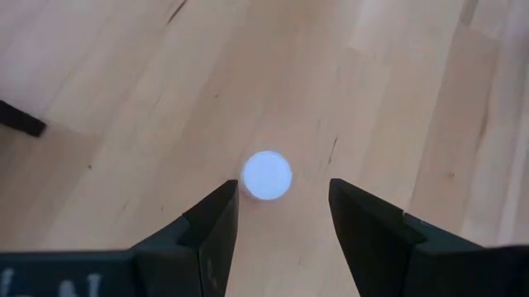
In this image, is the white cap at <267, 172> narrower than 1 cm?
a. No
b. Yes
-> a.
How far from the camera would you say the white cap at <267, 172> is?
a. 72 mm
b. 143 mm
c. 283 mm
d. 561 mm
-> b.
